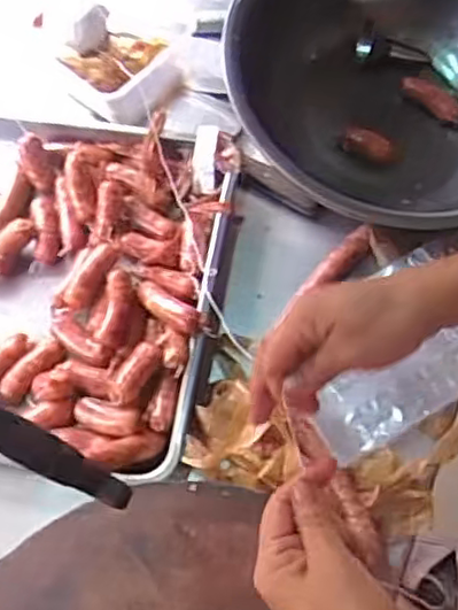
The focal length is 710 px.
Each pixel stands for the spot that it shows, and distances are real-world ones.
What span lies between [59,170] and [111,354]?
0.243 m

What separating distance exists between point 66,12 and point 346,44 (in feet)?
1.188

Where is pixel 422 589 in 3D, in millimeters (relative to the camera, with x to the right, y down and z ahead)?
(332, 484, 1251)

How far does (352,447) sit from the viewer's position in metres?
0.711

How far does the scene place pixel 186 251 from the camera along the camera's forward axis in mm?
780

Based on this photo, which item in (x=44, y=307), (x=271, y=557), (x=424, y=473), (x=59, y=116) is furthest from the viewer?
(x=59, y=116)

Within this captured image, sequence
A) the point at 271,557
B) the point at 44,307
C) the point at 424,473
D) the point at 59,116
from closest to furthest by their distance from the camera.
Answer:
1. the point at 271,557
2. the point at 424,473
3. the point at 44,307
4. the point at 59,116

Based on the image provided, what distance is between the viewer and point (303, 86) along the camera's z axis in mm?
867

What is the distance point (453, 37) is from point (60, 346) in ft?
1.937

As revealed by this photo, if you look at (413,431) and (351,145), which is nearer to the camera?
(413,431)

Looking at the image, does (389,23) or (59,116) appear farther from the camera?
(59,116)

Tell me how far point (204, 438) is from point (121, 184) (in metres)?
0.293

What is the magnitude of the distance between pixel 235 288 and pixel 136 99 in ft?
0.805

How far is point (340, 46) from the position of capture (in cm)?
85.9

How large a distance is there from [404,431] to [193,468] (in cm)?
21.1

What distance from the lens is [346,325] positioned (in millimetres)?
425

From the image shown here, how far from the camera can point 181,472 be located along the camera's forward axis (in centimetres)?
70.1

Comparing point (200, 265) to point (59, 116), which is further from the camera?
point (59, 116)

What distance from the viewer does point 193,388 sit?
2.333ft

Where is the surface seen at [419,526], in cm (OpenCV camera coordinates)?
(18.1, 20.9, 69.1)

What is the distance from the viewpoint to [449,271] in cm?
42.4

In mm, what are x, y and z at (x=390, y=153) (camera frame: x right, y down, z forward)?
(187, -175, 807)

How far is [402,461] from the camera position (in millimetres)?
707
